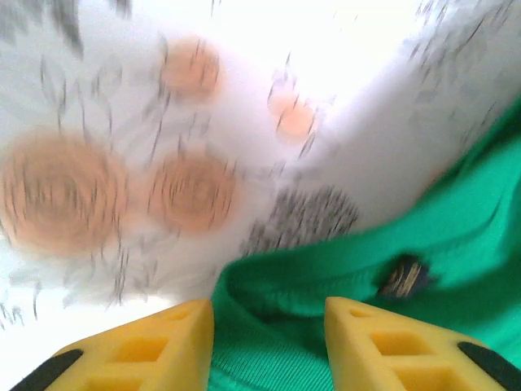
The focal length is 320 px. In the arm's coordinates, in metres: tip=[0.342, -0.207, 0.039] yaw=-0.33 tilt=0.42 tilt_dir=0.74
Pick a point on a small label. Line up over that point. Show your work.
Small label: at (403, 277)
Going straight down, the gripper lands at: (258, 289)
Offset right in the picture: about 0.055 m
Offset up in the picture: about 0.001 m
Picture right, in the arm's axes = (cos(yaw), sin(yaw)) = (cos(-0.33), sin(-0.33)) = (0.946, -0.324)
Picture up, in the arm's axes = (-sin(yaw), cos(yaw)) = (0.324, 0.946)
Move = offset right * picture right + offset up * picture up = 0.055 * (0.946, -0.324) + 0.001 * (0.324, 0.946) = (0.052, -0.017) m
New position = tip + move = (0.342, -0.207) + (0.052, -0.017) = (0.394, -0.224) m
Length of the move = sqrt(0.052^2 + (-0.017)^2) = 0.055 m
Lined up before the move (within 0.02 m)? 0.055 >= 0.02, so no
